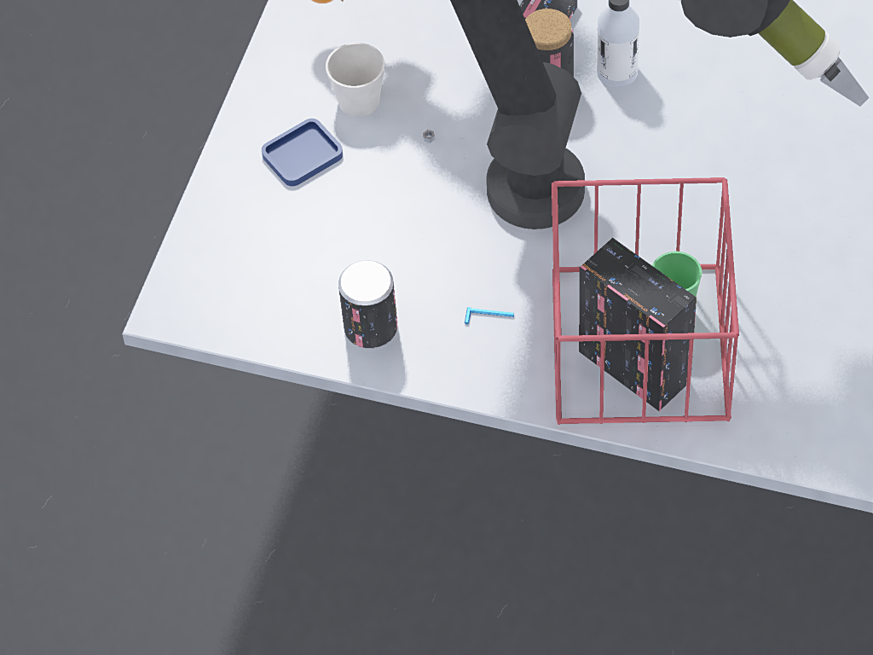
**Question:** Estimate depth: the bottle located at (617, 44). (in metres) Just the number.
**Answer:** 3.63

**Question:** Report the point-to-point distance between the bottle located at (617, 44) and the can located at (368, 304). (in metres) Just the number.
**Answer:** 0.57

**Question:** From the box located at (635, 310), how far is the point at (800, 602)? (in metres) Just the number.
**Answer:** 0.95

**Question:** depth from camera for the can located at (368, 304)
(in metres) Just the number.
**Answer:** 3.38

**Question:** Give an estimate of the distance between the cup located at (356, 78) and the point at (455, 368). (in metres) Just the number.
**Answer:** 0.52

